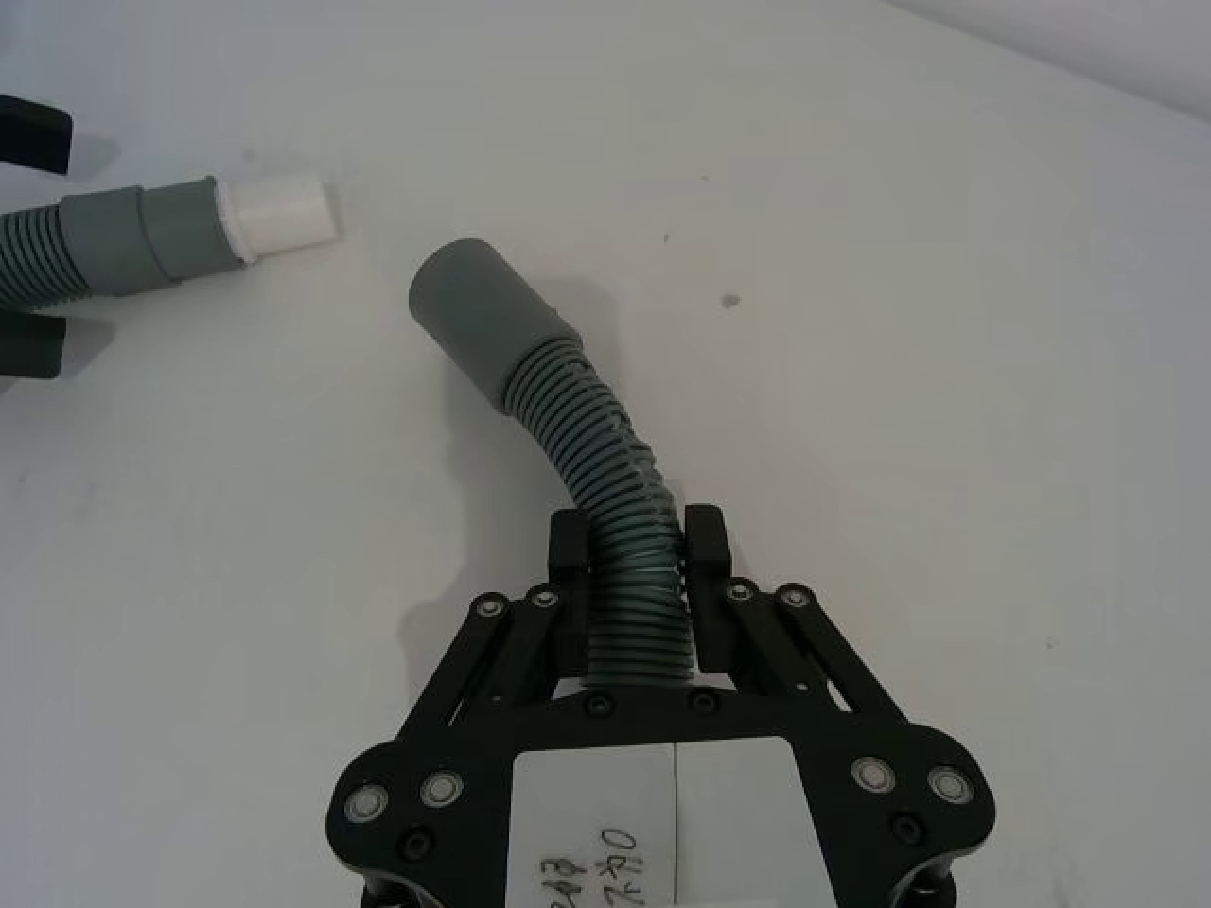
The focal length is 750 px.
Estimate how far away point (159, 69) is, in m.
0.22
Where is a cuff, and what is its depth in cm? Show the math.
Location: (477, 309)
Endpoints: (448, 354), (526, 282)
Apparent span = √((526 - 448)² + (354 - 282)²) = 106 px
Physical span ≈ 2.5 cm
Depth = focal length · physical span / apparent span = 750 · 2.5 / 106 = 17.7 cm
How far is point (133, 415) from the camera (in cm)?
17.8
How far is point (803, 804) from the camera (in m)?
0.10
